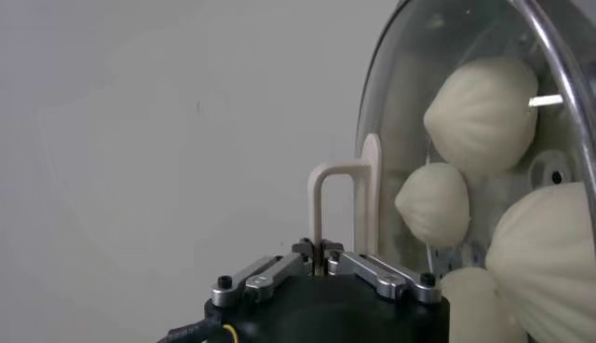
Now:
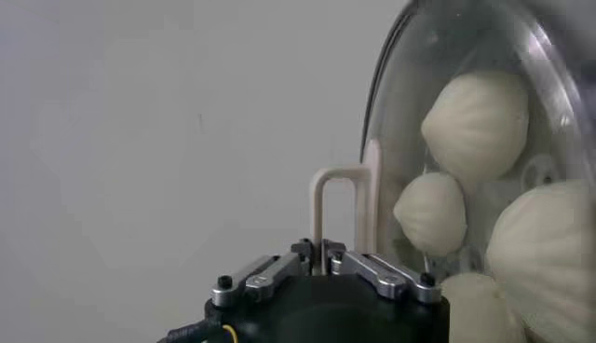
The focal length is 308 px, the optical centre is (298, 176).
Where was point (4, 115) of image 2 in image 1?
out of view
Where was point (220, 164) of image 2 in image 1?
[220, 151]
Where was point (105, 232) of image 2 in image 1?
[108, 221]
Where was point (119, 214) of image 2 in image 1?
[121, 203]
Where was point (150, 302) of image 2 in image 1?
[156, 288]
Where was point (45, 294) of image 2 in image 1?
[53, 281]
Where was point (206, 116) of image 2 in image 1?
[204, 103]
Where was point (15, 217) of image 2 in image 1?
[19, 207]
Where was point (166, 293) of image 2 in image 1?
[171, 279]
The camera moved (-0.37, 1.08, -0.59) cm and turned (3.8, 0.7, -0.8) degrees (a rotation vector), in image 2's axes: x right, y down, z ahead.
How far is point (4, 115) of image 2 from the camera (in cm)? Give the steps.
Same point in image 1: out of view, so can't triangulate
Estimated depth ≈ 50.8 cm
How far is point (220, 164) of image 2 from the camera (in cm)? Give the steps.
Same point in image 1: (220, 151)
Lens distortion: small
Corrected for the turn = (220, 151) rotated by (-3.8, -0.7, 0.8) degrees = (216, 170)
Shift in y = 170 - 164 = 6 px, too small to triangulate
Estimated depth ≈ 50.7 cm
